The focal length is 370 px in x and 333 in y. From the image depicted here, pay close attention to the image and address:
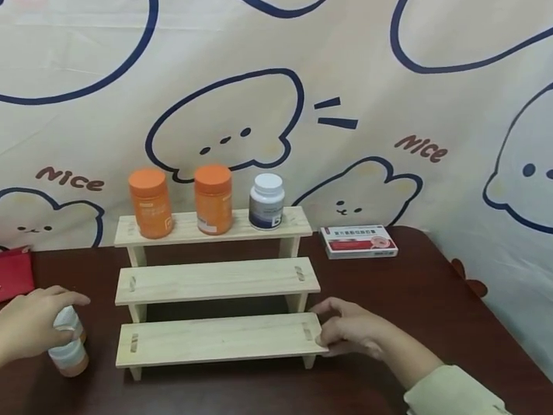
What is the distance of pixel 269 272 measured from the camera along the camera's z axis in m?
0.580

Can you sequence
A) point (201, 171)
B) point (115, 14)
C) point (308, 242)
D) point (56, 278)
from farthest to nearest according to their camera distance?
point (308, 242) → point (56, 278) → point (201, 171) → point (115, 14)

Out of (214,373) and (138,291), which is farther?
(214,373)

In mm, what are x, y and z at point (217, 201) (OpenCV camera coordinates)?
(-82, -8, 510)

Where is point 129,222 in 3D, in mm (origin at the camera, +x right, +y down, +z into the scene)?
(-226, 28, 549)

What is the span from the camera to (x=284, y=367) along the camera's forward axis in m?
0.585

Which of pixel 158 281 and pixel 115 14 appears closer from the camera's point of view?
pixel 115 14

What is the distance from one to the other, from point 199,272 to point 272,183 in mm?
186

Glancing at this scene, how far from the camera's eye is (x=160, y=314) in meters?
0.687

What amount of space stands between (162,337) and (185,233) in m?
0.167

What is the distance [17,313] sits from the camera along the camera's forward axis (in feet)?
1.234

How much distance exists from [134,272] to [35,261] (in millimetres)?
288

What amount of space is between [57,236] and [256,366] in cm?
44.9

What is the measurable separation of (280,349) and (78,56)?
0.511 metres

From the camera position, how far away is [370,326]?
1.649ft

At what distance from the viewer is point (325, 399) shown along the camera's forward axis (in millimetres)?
582

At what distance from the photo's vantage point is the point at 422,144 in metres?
0.697

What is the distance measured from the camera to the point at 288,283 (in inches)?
22.13

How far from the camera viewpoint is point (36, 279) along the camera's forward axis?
0.644 metres

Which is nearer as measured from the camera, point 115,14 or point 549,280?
point 115,14

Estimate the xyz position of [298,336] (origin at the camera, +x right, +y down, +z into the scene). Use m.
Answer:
(0.028, 0.203, 0.562)

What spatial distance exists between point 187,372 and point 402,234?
525mm

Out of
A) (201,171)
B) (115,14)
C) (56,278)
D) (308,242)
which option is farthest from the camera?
(308,242)
